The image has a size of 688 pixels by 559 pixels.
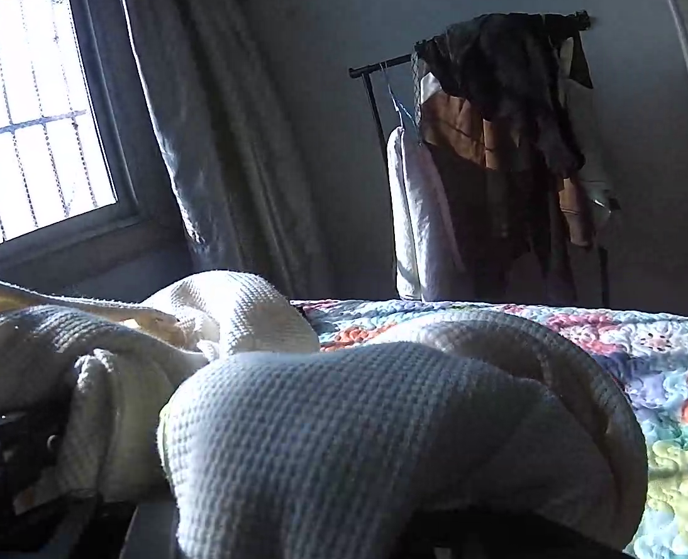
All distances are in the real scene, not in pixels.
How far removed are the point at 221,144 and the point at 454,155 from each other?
0.70 metres

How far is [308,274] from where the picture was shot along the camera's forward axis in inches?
60.27

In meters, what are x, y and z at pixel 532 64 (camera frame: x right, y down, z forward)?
(0.401, -0.456, 0.845)

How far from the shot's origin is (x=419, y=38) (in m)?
1.26

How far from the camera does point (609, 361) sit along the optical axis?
0.54 meters

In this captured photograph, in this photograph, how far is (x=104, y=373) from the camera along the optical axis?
8.5 centimetres

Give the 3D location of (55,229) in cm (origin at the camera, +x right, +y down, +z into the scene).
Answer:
(-87.7, -18.7, 124.1)

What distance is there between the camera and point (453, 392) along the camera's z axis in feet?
0.22

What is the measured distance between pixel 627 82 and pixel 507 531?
1.13 metres

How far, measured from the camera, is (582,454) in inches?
2.89

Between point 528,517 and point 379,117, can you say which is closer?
point 528,517

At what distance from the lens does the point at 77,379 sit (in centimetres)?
8.4

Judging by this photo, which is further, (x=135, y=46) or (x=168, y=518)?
(x=135, y=46)

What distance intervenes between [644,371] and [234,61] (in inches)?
55.13

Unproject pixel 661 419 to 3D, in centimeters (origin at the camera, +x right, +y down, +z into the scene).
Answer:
(34.8, 13.0, 40.0)

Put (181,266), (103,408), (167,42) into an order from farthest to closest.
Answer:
(181,266) > (167,42) > (103,408)

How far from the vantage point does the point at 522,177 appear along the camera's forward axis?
0.95 meters

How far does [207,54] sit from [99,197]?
64.5 cm

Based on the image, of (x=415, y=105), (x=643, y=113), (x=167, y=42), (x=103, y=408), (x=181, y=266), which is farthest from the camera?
(x=181, y=266)

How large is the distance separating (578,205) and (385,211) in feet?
2.15

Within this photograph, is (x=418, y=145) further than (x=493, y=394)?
Yes

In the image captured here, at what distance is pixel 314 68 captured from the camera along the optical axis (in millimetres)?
1472

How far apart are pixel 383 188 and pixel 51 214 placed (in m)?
1.14
